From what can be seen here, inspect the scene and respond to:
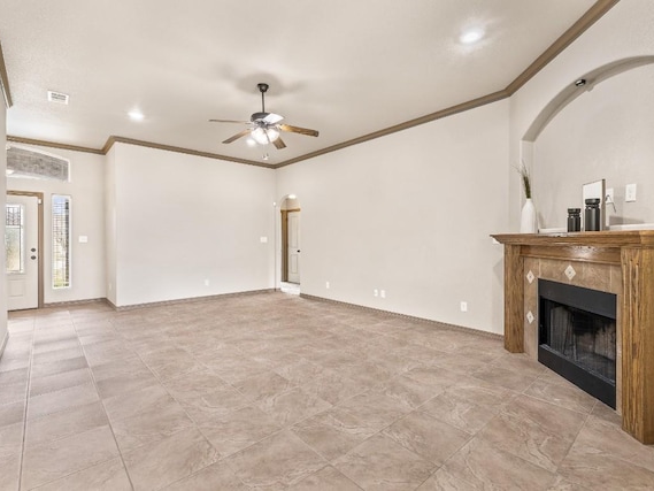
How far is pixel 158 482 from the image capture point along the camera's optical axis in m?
1.78

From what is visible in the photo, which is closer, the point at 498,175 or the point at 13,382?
the point at 13,382

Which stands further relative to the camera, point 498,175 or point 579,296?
point 498,175

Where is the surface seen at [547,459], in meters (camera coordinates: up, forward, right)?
(-1.24, 1.97, 1.28)

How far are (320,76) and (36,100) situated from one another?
3.78 m

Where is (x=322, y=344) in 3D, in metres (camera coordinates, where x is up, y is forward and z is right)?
(-1.21, 4.15, -0.06)

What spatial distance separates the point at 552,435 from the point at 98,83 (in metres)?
5.48

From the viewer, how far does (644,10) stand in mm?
2325

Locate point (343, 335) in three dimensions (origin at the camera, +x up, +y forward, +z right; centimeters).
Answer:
(-121, 456, 22)

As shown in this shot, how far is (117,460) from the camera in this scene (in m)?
1.97

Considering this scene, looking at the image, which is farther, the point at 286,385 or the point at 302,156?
the point at 302,156

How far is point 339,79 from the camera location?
3.90 meters

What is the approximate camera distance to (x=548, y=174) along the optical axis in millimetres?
3670

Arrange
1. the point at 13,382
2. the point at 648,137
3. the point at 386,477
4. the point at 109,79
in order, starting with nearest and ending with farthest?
1. the point at 386,477
2. the point at 648,137
3. the point at 13,382
4. the point at 109,79

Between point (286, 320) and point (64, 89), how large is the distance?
4.19m

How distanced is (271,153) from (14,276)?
523 cm

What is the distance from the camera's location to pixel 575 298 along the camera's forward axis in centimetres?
298

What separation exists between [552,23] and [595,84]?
2.19 feet

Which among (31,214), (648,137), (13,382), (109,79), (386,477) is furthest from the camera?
(31,214)

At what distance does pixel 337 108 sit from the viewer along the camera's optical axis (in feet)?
15.6

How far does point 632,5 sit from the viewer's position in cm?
240

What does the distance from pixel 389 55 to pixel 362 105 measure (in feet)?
4.09

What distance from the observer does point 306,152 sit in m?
7.07
